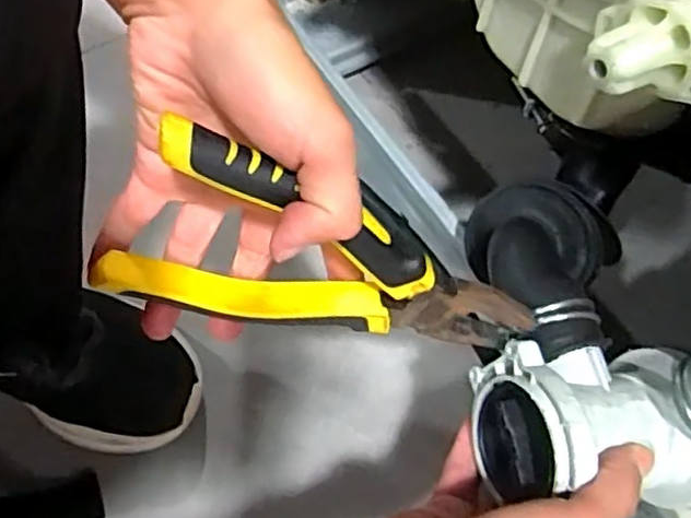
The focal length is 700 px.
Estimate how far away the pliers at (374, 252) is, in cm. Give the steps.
Edges: (90, 269), (532, 324)
Real size parallel to the image plane ≈ 18.6 cm
Size in the image = √((532 − 90)² + (324 − 269)²) = 445 px
Depth = focal length × real size ÷ size in the image = 700 × 18.6 ÷ 445 = 29.3 cm
